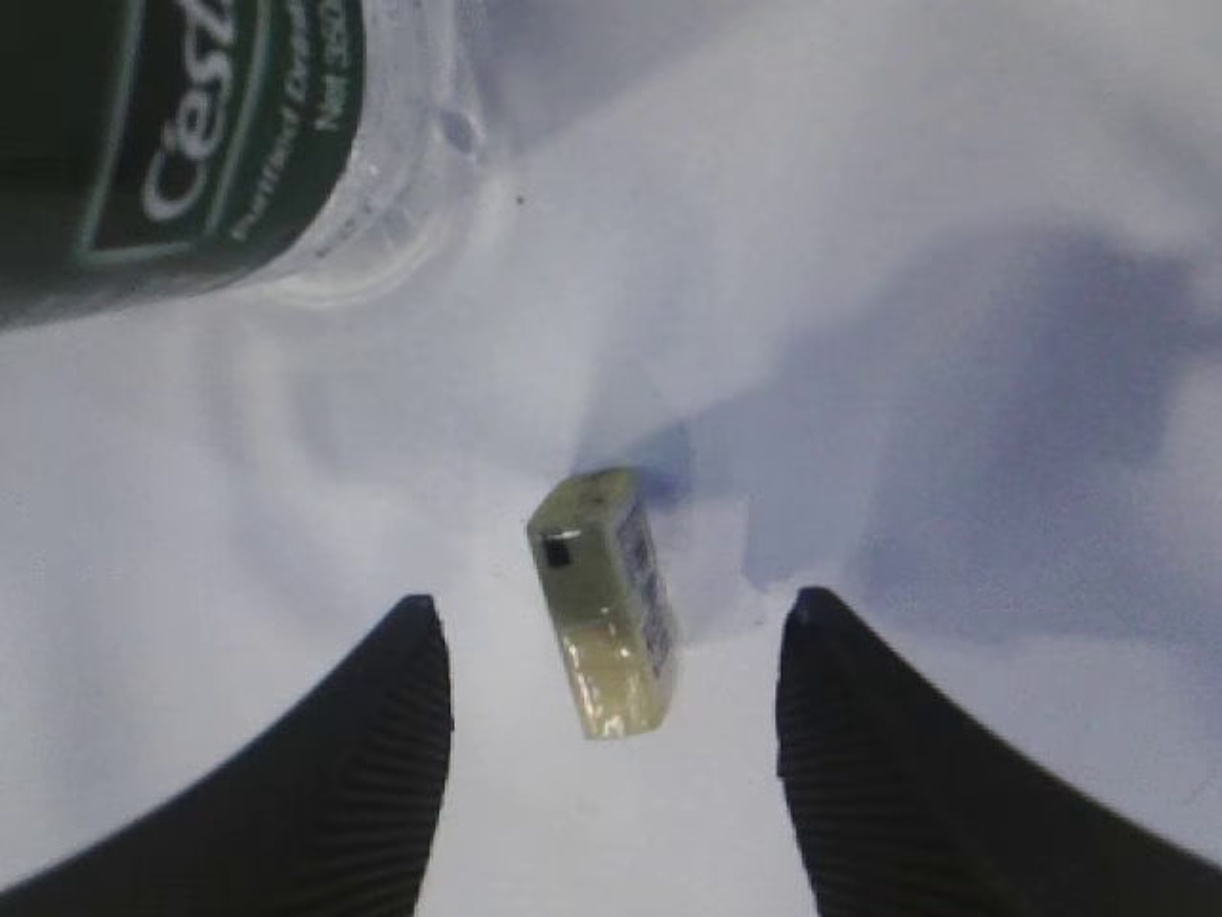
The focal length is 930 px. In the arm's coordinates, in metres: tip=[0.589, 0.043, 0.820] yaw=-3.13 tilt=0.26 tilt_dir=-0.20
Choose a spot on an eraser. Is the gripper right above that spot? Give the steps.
Eraser: pixel (606, 604)
Going straight down, the gripper lands at: (615, 597)
Offset right in the image ≈ -0.001 m
Offset up in the image ≈ -0.001 m
Image right, in the arm's axes = (cos(yaw), sin(yaw)) = (cos(-3.13), sin(-3.13)) = (-1.000, -0.012)
Image up, in the arm's axes = (-sin(yaw), cos(yaw)) = (0.012, -1.000)
Move = offset right × image right + offset up × image up = -0.001 × (-1.000, -0.012) + (-0.001) × (0.012, -1.000) = (0.001, 0.001) m
Target = tip + move = (0.589, 0.043) + (0.001, 0.001) = (0.590, 0.044) m
Length of the move = √(0.001² + 0.001²) = 0.001 m
Lined up (within 0.02 m)? 0.001 < 0.02, so yes
